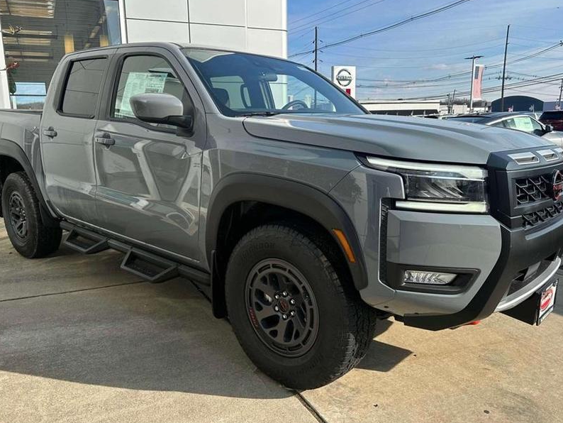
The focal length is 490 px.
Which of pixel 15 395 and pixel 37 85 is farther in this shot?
pixel 37 85

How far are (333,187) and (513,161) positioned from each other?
803 mm

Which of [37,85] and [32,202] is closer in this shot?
[32,202]

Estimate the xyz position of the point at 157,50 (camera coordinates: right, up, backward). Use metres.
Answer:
(-0.85, 1.11, -3.38)

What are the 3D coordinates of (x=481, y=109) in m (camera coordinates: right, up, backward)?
(31.47, 16.02, -77.41)

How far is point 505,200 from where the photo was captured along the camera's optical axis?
2.11 metres

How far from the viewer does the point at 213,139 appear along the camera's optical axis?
9.26 feet

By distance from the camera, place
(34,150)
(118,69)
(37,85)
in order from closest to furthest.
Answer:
(118,69) < (34,150) < (37,85)

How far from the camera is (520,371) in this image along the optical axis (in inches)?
115

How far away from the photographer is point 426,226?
6.75ft

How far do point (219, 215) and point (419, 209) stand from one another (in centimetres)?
116

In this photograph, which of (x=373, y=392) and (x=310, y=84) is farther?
(x=310, y=84)

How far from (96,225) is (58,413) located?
5.99 feet

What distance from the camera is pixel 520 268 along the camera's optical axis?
7.22 ft

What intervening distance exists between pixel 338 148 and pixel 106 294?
272 centimetres

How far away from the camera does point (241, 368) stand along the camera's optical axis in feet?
9.48

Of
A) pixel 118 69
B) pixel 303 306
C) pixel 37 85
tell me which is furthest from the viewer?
pixel 37 85

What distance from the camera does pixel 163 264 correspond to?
334 cm

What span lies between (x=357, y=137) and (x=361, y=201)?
1.04ft

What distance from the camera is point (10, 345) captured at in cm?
317

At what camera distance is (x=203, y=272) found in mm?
3104

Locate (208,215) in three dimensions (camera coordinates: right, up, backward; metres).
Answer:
(-0.43, -0.02, -2.85)

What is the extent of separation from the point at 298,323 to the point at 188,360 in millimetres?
855
